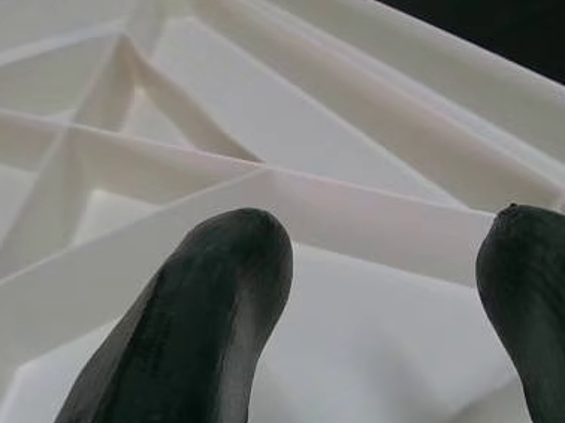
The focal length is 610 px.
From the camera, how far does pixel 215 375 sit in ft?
0.21

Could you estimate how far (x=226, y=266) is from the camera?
3.04 inches

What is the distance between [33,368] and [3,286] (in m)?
0.03

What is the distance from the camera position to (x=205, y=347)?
0.209 feet

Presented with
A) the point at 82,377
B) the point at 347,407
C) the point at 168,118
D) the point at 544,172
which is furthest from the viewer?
the point at 168,118

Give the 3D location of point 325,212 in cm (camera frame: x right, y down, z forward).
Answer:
(1.5, 0.1, 20.5)

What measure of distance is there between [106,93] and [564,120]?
211 mm

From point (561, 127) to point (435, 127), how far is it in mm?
50

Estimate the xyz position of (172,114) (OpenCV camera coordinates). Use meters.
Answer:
(-0.052, -0.046, 0.295)

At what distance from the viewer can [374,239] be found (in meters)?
0.20

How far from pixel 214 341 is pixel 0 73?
1.011 ft

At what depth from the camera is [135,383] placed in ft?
0.20

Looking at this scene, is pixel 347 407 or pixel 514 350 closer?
pixel 514 350

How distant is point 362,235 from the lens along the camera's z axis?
0.20 meters

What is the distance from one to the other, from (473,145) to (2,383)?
0.18 metres

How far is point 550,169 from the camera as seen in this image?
0.755ft

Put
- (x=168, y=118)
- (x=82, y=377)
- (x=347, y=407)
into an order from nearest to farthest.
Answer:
(x=82, y=377), (x=347, y=407), (x=168, y=118)

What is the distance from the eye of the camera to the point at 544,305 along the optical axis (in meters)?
0.07

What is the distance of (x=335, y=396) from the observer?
0.531 feet

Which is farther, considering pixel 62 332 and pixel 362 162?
pixel 362 162

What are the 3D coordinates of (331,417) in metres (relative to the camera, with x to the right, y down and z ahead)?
(0.013, 0.053, 0.157)

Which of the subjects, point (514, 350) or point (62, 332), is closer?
point (514, 350)

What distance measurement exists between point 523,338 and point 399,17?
0.25m
